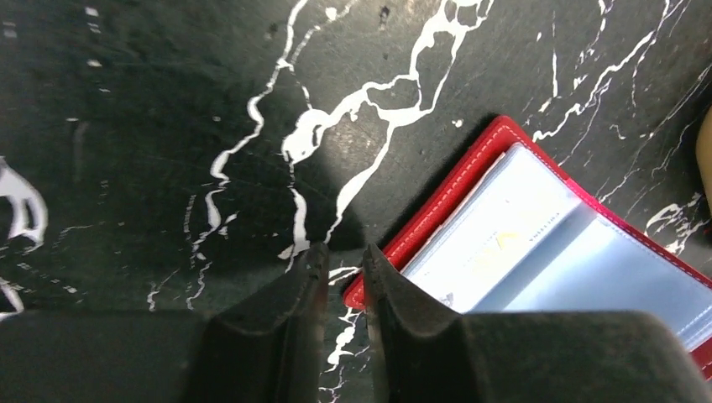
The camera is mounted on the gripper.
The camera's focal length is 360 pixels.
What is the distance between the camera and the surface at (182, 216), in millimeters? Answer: 125 mm
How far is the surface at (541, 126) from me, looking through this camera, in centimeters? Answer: 14.7 cm
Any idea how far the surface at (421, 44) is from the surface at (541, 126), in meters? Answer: 0.066 m
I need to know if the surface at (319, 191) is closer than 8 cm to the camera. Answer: no
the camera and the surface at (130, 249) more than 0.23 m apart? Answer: no
